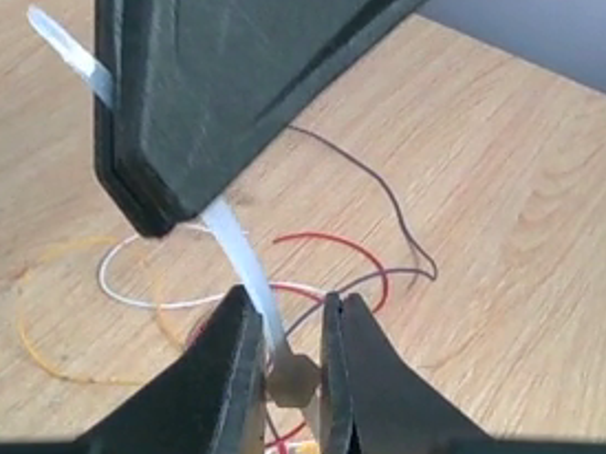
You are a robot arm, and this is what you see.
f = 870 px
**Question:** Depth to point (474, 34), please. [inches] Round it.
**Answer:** 31

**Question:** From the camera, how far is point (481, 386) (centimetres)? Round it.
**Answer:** 44

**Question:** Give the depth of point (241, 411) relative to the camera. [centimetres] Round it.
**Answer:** 9

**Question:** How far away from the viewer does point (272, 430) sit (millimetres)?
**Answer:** 393

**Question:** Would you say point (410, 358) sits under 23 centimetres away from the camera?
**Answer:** No

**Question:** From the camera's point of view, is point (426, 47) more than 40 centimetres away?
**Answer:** Yes

